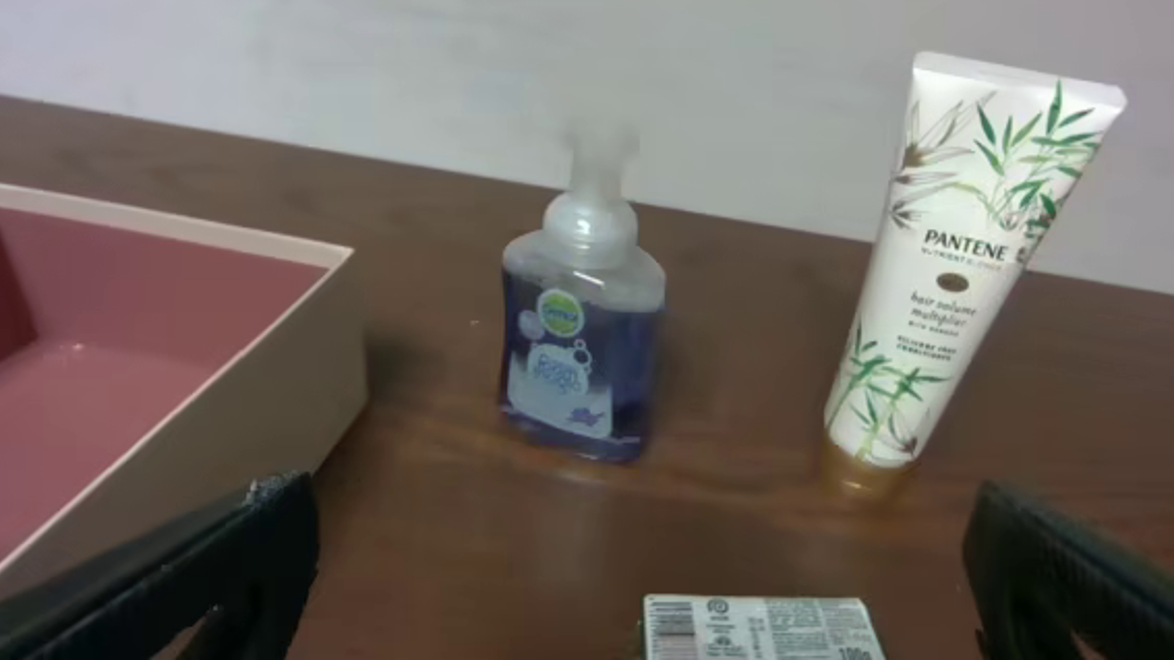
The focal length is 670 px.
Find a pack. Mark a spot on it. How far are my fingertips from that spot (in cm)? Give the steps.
Where the fingertips would meet: pixel (632, 531), depth ≈ 9.5 cm
Pack: pixel (760, 627), depth ≈ 24.2 cm
Forward = object depth − fingertip depth = 24.2 − 9.5 = 14.7 cm
Right of the fingertips ≈ 4.6 cm
Down from the fingertips ≈ 9.0 cm
Straight-line distance = √(forward² + right² + down²) = √(14.7² + 4.6² + 9.0²) = 17.8 cm
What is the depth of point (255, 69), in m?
0.606
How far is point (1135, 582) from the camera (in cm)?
6.5
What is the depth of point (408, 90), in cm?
59.6
